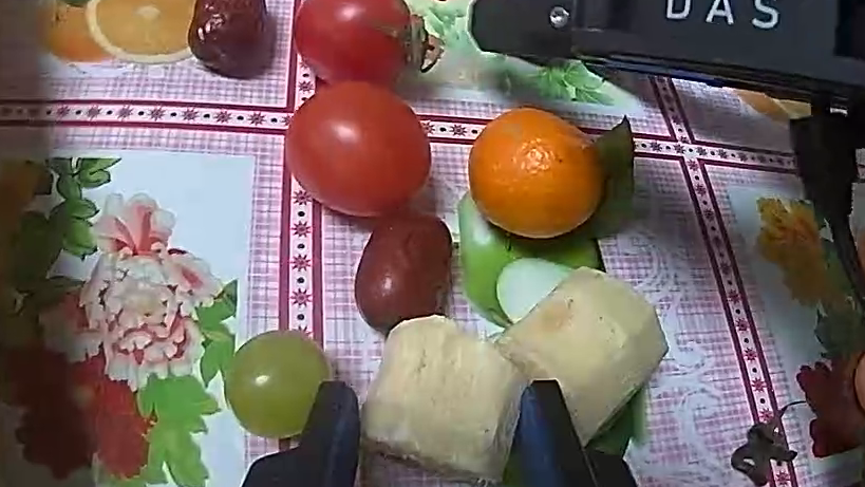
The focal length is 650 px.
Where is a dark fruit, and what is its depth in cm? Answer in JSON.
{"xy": [407, 253], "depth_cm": 14.4}
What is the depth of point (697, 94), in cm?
22.0
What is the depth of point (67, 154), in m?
0.152
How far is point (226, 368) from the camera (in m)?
0.137
